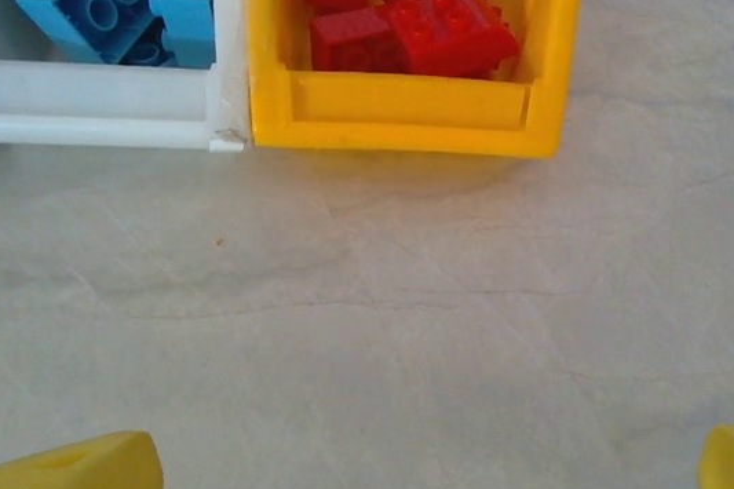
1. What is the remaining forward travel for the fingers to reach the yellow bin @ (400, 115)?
139 mm
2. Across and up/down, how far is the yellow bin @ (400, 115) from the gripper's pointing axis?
left by 10 mm, up by 29 mm
